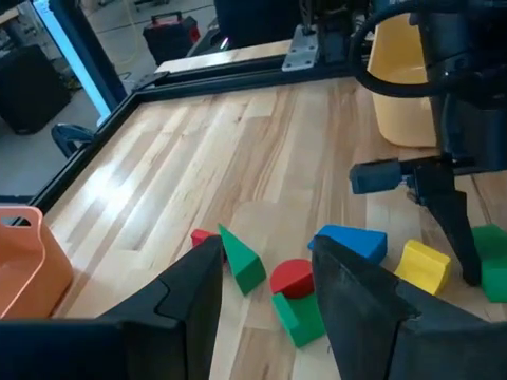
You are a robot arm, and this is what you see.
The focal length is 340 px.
State the gripper-frame displacement from the fingertips to the yellow block at pixel (421, 269). Tell me briefly.
Approximately 11.4 cm right, 7.3 cm down and 10.4 cm forward.

So how far away from us is the blue block at pixel (365, 242) in this picture? Tell me briefly.
Depth: 26.5 cm.

What's the sideways correction so the jaws line up with the blue block at pixel (365, 242)? Tell me briefly.
8.7 cm right, more or less.

